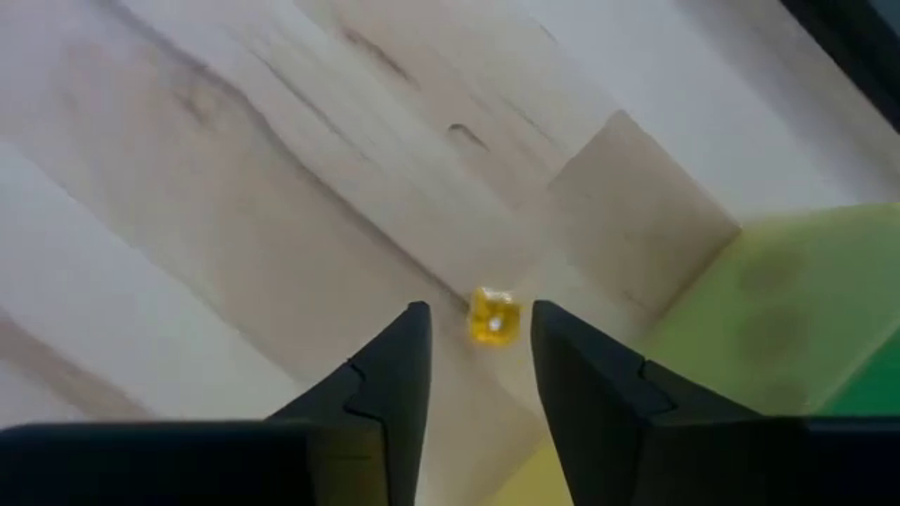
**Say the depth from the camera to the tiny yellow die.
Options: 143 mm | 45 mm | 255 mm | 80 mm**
143 mm

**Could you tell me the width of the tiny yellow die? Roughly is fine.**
16 mm

